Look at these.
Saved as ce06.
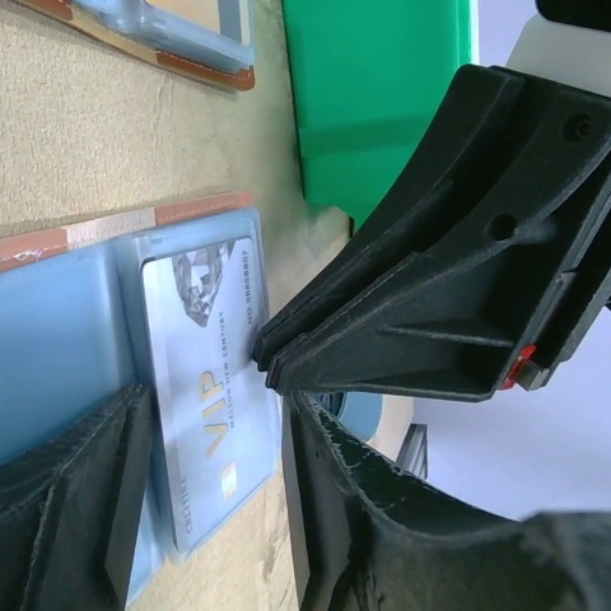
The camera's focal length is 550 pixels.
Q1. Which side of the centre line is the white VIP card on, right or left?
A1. left

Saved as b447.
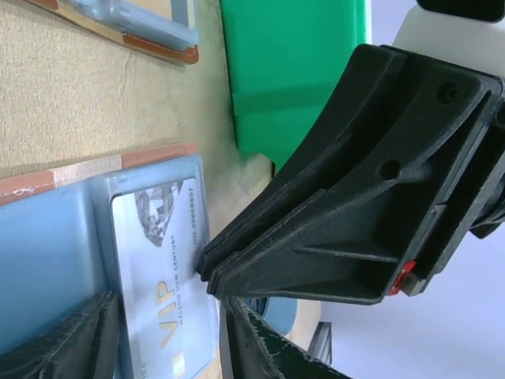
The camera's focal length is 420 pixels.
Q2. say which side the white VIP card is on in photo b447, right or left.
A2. left

